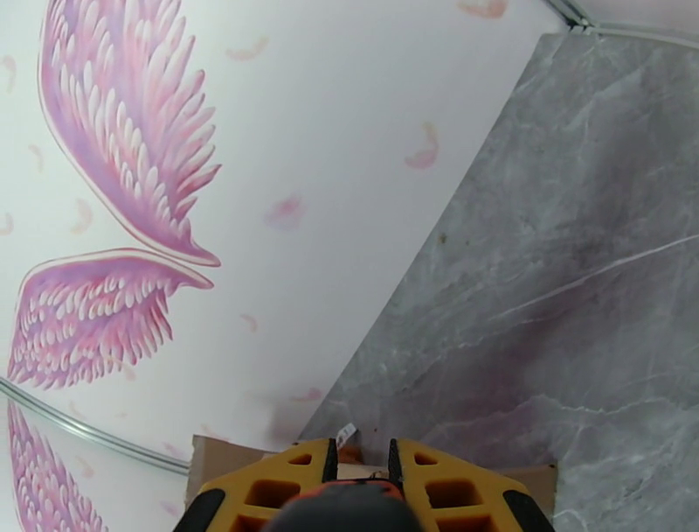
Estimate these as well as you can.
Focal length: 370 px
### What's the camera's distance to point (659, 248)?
~20cm

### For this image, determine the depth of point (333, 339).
~61cm

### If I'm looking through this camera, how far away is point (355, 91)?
~42cm

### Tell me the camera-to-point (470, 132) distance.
~46cm

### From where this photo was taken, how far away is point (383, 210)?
~51cm

